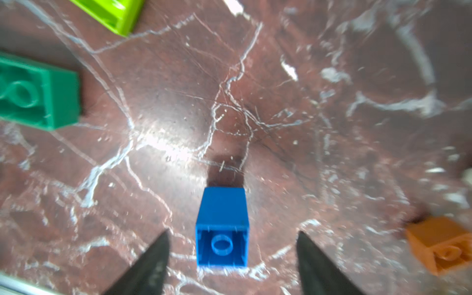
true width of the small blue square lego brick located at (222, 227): 32 millimeters
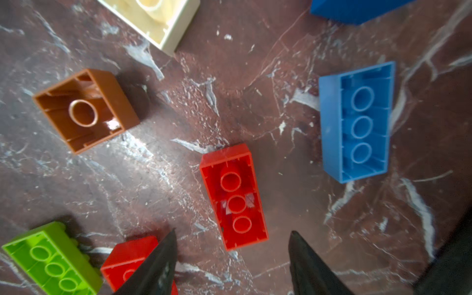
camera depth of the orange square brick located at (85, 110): 91 millimeters
